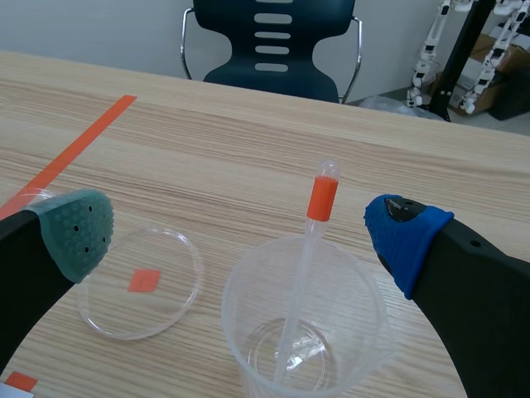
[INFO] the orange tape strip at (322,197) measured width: 1.1 centimeters
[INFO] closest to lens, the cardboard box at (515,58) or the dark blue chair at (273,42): the dark blue chair
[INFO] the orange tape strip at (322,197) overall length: 2.1 centimeters
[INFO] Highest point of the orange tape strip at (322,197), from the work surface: 13.1 centimeters
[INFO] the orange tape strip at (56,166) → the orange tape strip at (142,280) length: 18.0 centimeters
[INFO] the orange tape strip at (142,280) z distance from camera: 25.5 centimeters
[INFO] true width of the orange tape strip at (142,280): 2.1 centimeters
